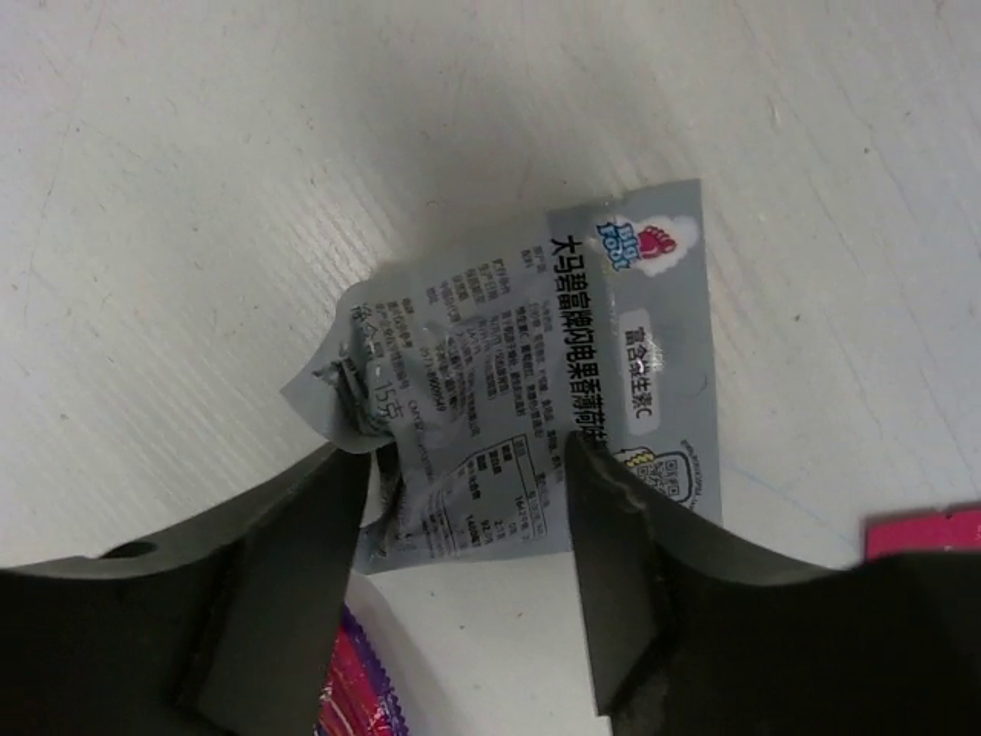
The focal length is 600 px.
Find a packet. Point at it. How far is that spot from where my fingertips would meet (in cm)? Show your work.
Where the fingertips would meet: at (465, 444), depth ≈ 14.9 cm
Packet: at (560, 322), depth ≈ 13.4 cm
Forward = object depth - fingertip depth = 13.4 - 14.9 = -1.5 cm
Right of the fingertips ≈ 2.2 cm
Down from the fingertips ≈ -2.9 cm
Total distance = sqrt(forward^2 + right^2 + down^2) = sqrt((-1.5)^2 + 2.2^2 + (-2.9)^2) = 3.9 cm
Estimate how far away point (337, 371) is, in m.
0.120
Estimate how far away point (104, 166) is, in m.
0.134
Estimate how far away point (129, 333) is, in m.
0.148
